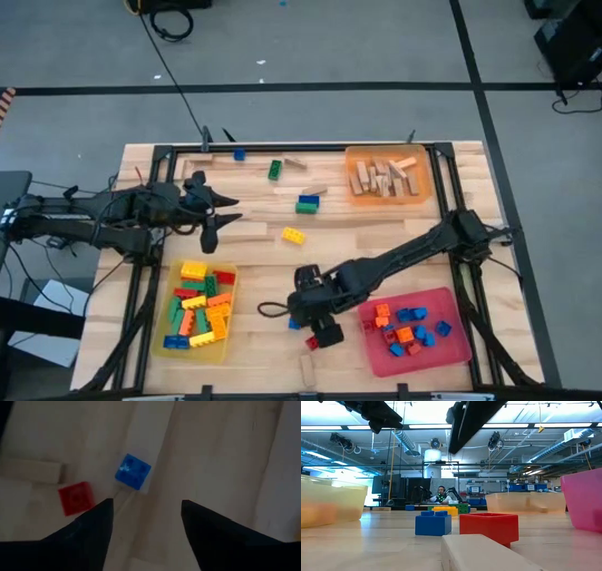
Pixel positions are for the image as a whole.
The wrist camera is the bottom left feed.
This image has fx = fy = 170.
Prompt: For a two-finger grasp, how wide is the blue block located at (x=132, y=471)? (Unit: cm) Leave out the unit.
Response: 3.3

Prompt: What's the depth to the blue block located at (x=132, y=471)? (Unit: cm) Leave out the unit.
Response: 19.5

